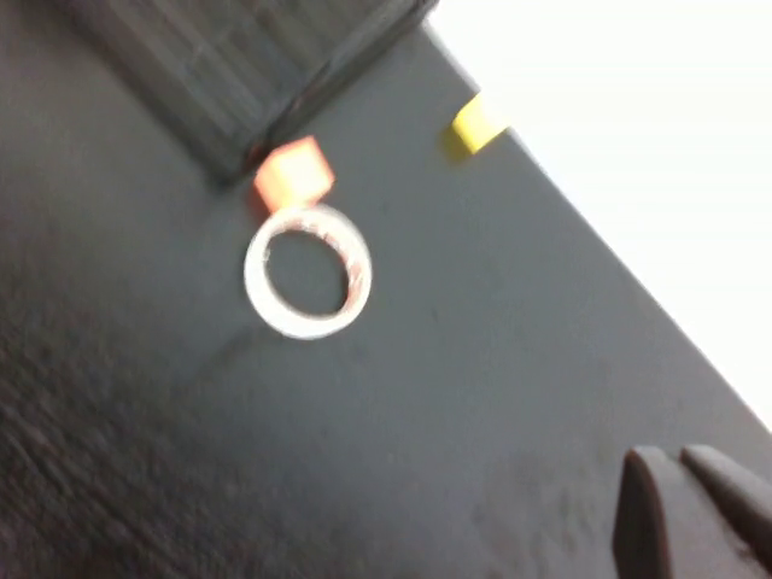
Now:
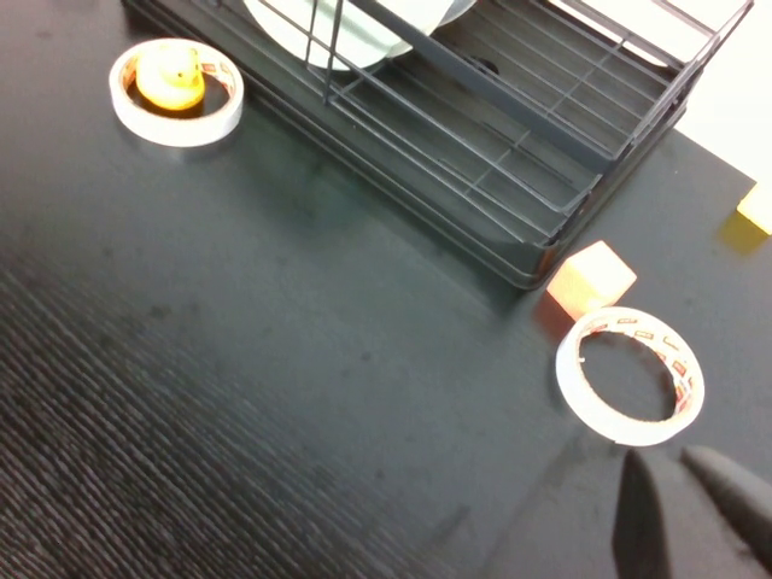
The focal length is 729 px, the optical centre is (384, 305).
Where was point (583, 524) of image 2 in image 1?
[238, 402]
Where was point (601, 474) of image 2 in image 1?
[265, 359]
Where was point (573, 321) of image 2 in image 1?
[269, 215]
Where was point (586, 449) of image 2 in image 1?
[257, 336]
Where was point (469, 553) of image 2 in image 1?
[125, 424]
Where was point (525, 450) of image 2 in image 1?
[199, 334]
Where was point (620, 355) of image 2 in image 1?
[310, 252]
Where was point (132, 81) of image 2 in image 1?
out of view
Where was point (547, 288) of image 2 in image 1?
[253, 179]
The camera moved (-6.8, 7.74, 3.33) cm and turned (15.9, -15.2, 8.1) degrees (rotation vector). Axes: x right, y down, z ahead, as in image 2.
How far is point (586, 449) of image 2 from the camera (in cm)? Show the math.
Same point in image 1: (257, 336)
Lens distortion: small
Corrected for the turn = (257, 336) rotated by (-15.9, 15.2, -8.1) degrees = (472, 550)
Parallax in x = 472 - 586 = -114 px
Pixels from centre = 472 - 384 = 88 px
Depth = (focal length * move right - pixels from centre * move ahead) / parallax = (729 * (-6.8) - 88 * 3.33) / (-114) = (-4957.2 - 293.04) / (-114) = -5250.24 / (-114) = 46.1 cm
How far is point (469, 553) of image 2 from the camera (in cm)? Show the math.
Same point in image 1: (125, 424)
Lens distortion: small
Corrected for the turn = (125, 424) rotated by (-15.9, 15.2, -8.1) degrees = (350, 659)
Parallax in x = 350 - 469 = -119 px
Pixels from centre = 350 - 384 = -34 px
Depth = (focal length * move right - pixels from centre * move ahead) / parallax = (729 * (-6.8) - (-34) * 3.33) / (-119) = (-4957.2 - (-113.22)) / (-119) = -4843.98 / (-119) = 40.7 cm
